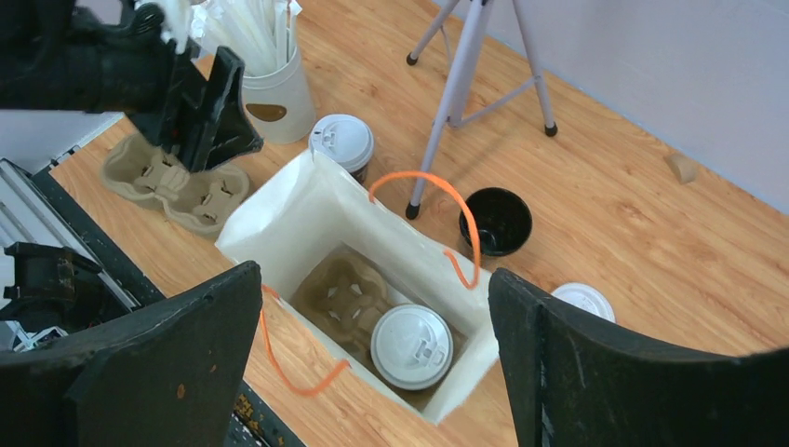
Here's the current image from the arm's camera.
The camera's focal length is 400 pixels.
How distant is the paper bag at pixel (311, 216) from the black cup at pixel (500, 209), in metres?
~0.260 metres
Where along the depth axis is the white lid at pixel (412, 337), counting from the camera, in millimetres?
~434 millimetres
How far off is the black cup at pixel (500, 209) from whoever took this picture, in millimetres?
~529 millimetres
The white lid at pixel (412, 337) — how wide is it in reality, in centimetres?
~8.6 centimetres
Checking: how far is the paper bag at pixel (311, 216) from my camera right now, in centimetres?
~39.5 centimetres
